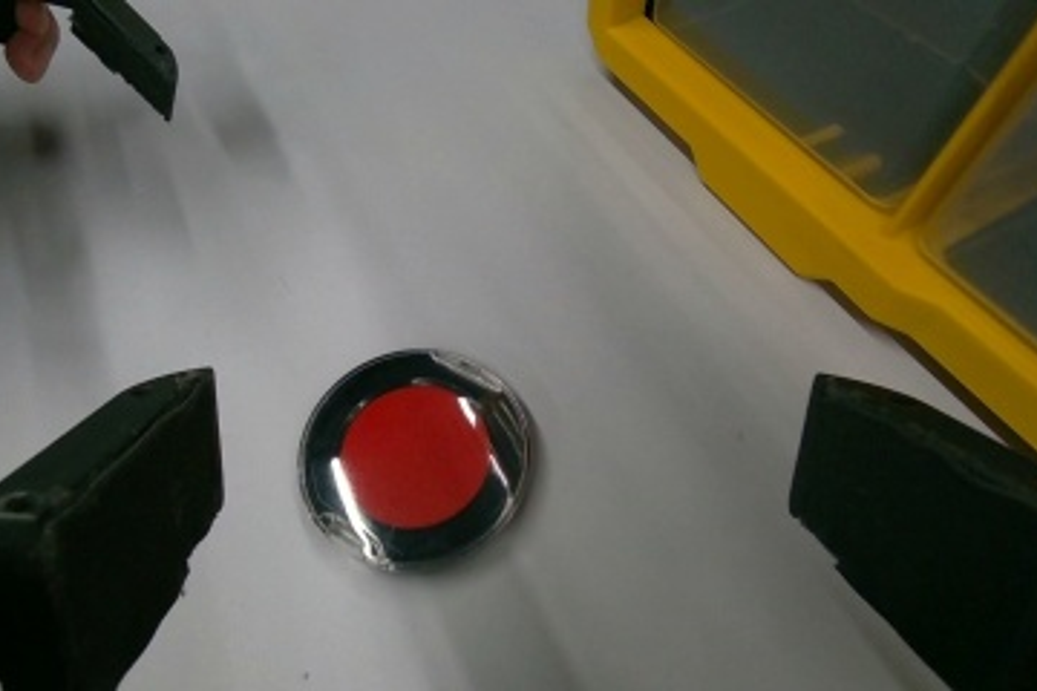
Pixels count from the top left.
I need the width of the red disc. (Unit: centimetres) A rough figure will do. 4 cm
